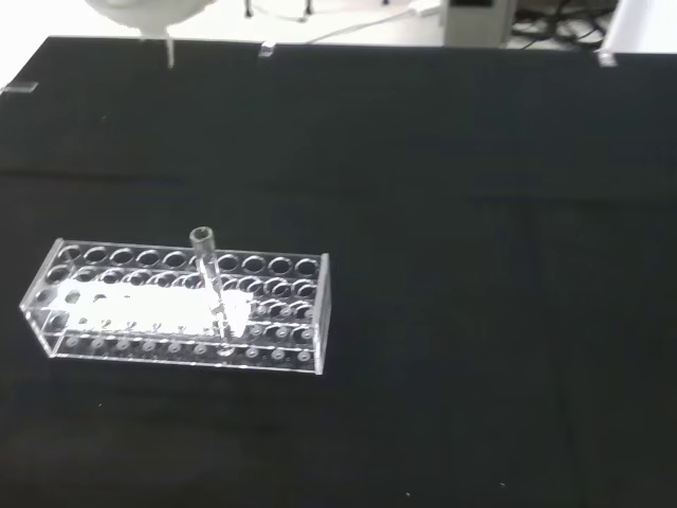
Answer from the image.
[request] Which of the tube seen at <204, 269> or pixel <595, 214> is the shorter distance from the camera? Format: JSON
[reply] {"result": "tube seen at <204, 269>"}
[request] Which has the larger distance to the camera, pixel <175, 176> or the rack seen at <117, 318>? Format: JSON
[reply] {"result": "pixel <175, 176>"}
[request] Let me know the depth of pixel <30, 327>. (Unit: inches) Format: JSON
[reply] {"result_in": 24.2}
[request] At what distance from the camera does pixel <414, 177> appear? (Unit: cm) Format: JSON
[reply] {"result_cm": 76.4}
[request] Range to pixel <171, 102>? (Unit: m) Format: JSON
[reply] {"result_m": 0.877}
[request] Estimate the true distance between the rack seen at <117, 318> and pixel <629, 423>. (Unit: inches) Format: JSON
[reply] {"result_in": 17.6}
